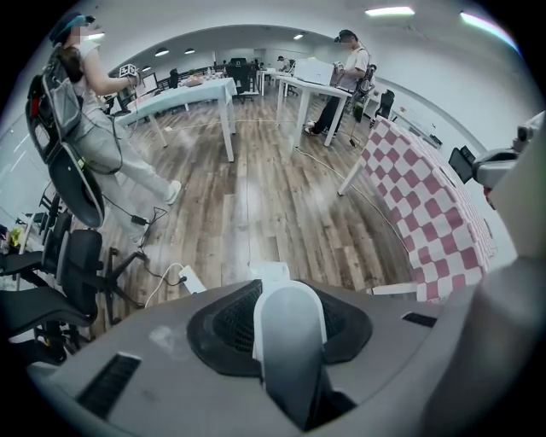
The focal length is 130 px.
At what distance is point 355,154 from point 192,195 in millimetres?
2142

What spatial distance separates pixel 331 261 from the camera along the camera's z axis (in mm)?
867

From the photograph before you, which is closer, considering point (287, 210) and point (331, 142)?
point (287, 210)

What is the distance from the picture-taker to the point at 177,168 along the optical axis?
1208 mm

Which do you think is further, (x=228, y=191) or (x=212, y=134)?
(x=212, y=134)

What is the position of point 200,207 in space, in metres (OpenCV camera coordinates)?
(-0.638, -0.094, 0.994)

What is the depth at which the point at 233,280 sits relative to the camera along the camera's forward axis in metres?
0.762

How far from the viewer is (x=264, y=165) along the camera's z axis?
129.8 centimetres

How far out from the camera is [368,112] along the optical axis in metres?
2.934

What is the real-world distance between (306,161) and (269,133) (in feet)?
2.537

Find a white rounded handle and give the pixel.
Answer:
(289,342)

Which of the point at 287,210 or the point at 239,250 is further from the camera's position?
the point at 287,210

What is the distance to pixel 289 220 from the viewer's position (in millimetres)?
1004

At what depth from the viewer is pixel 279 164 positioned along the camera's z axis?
4.336 ft

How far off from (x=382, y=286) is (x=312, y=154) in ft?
5.038

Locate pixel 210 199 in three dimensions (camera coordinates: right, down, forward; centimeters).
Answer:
(-56.9, -17.0, 104.1)

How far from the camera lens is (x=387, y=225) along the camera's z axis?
106.1 centimetres

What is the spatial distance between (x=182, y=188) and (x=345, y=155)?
1.988 meters
